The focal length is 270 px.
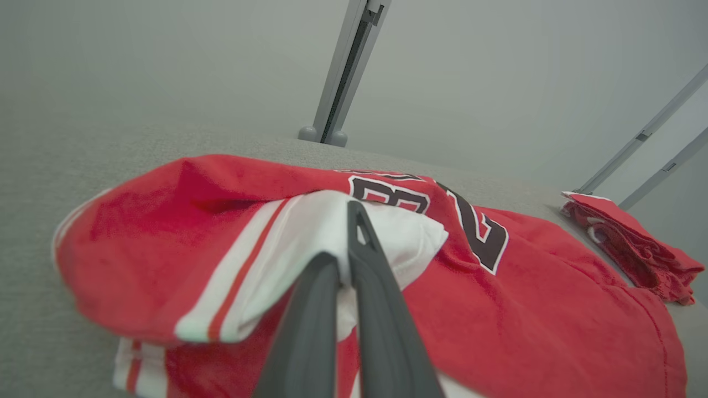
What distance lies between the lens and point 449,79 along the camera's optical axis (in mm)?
626

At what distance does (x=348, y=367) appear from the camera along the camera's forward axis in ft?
0.41

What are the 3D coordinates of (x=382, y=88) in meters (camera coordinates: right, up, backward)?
(0.061, 0.223, -0.604)

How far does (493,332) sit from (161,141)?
28.7 centimetres

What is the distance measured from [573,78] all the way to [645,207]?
0.71 metres

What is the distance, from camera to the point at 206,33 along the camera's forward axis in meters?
0.45

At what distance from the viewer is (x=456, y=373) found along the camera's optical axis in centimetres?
14.0

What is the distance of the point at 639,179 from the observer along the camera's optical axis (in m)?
1.00

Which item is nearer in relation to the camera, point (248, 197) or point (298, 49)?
point (248, 197)

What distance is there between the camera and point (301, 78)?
1.780 ft

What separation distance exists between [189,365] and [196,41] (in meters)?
0.52

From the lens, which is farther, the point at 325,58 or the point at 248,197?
the point at 325,58

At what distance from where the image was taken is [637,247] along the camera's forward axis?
30.8 centimetres

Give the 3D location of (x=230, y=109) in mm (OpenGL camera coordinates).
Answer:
(-253, 161, -544)

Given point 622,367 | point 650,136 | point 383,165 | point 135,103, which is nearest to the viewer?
point 622,367

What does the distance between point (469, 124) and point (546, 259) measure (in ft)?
1.90

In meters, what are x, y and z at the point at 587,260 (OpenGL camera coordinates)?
(0.224, -0.070, -0.254)

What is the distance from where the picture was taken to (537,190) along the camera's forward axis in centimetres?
45.1

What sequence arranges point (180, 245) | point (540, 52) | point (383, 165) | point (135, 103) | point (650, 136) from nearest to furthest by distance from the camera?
point (180, 245) < point (383, 165) < point (135, 103) < point (540, 52) < point (650, 136)

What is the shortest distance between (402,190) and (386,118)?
0.52m

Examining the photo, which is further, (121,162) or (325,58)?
(325,58)

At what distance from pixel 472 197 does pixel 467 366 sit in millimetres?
224

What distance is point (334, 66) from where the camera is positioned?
0.54 metres
